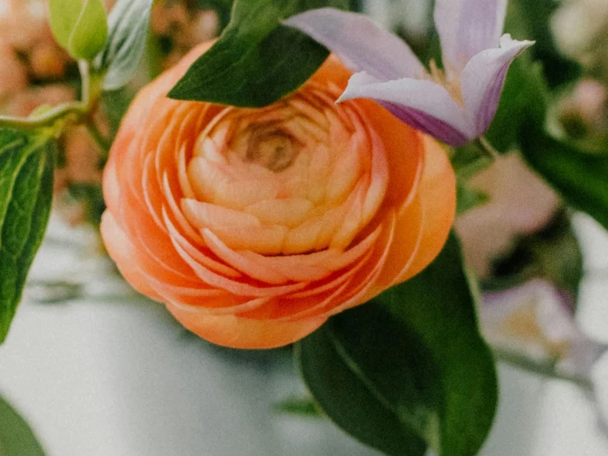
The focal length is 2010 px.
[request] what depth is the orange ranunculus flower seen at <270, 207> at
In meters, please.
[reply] 0.425 m.
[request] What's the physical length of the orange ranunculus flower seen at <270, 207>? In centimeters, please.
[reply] 7.5 cm.
